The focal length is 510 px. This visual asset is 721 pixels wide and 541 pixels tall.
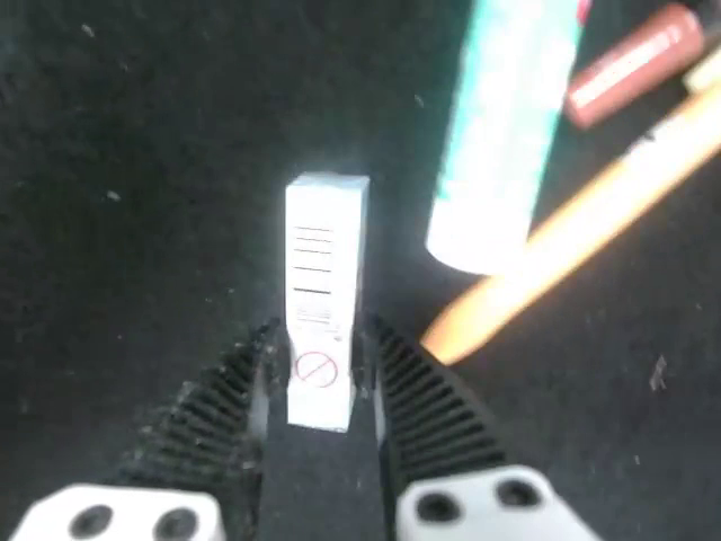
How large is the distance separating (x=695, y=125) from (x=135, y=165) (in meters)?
0.122

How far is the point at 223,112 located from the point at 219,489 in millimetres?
78

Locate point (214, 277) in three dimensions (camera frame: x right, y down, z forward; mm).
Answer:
(-35, 4, 131)

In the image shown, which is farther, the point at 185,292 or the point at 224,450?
the point at 185,292

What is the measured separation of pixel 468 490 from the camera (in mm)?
79

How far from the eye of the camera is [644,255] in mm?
129

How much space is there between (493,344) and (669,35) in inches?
3.17

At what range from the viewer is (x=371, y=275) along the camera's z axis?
13.1 centimetres

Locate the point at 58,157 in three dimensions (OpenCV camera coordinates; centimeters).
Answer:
(-6.8, -2.4, 11.8)

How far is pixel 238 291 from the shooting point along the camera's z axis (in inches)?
5.21

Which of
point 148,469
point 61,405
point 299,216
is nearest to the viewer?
point 148,469

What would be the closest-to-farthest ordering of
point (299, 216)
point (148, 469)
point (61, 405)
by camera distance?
point (148, 469) < point (299, 216) < point (61, 405)

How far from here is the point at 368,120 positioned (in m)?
0.116

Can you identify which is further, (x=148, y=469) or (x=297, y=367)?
(x=297, y=367)

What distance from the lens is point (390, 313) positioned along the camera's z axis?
13.5cm

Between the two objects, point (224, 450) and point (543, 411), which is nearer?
point (224, 450)

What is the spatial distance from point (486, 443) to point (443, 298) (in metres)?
0.048

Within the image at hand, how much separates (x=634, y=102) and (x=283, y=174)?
0.081 metres

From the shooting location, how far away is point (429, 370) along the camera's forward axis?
0.110 metres

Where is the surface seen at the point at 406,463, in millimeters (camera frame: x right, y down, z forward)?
(9, 34, 87)

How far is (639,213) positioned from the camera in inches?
4.90

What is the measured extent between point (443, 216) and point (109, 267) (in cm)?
8.4

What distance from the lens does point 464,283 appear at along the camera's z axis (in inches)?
5.18
